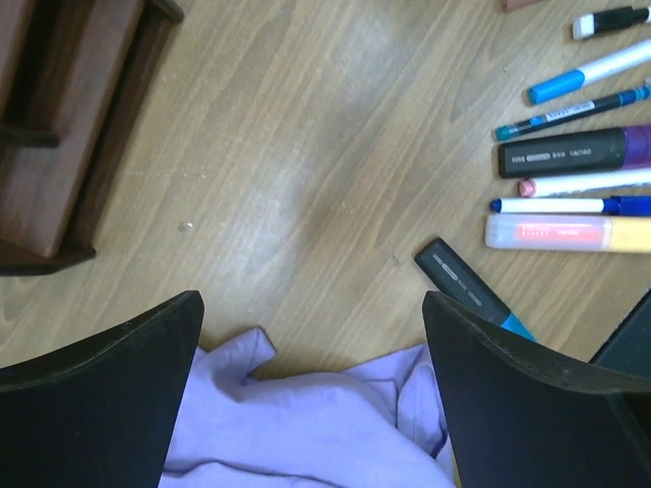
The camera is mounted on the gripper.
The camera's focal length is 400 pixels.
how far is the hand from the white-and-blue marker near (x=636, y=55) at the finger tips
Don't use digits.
twenty-six centimetres
